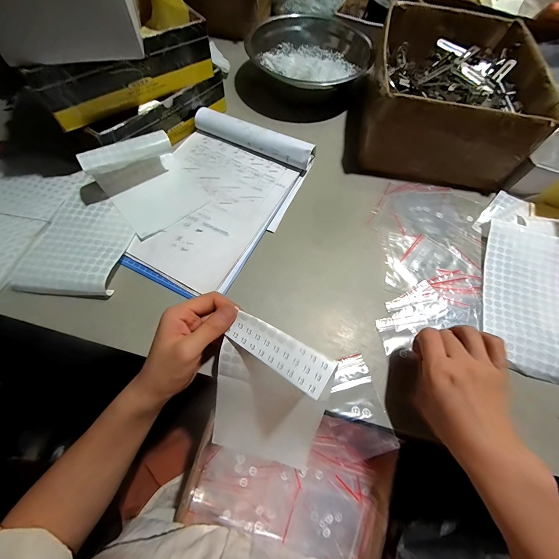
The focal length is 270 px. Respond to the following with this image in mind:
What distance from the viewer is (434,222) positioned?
43.4 centimetres

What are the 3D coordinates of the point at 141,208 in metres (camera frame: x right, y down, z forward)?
(-0.210, -0.108, 0.404)

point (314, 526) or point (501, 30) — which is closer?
point (314, 526)

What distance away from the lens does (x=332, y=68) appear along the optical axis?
1.631ft

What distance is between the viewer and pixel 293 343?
26.1cm

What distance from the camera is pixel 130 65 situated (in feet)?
1.169

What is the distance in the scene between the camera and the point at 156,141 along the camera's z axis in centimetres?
39.7

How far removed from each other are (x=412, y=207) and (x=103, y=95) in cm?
49.0

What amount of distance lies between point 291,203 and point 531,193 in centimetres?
39.6

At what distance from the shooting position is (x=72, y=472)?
275mm

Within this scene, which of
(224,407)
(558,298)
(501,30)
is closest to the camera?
(224,407)

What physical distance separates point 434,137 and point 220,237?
0.361m

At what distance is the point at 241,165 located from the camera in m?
0.453

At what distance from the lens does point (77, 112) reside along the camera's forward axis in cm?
35.2

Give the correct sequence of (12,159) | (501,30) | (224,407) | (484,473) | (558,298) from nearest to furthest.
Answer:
1. (484,473)
2. (224,407)
3. (558,298)
4. (12,159)
5. (501,30)

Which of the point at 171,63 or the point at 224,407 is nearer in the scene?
the point at 224,407

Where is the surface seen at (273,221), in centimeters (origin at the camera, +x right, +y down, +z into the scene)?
(-0.9, -9.1, 41.6)

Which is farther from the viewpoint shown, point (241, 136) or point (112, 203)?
point (241, 136)

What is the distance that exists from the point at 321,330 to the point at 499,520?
230 millimetres

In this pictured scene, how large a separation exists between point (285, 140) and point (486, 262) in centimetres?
36.8

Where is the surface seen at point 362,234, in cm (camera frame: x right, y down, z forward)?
(13.1, -7.1, 42.0)

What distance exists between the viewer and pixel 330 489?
1.129 ft

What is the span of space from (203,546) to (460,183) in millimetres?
609
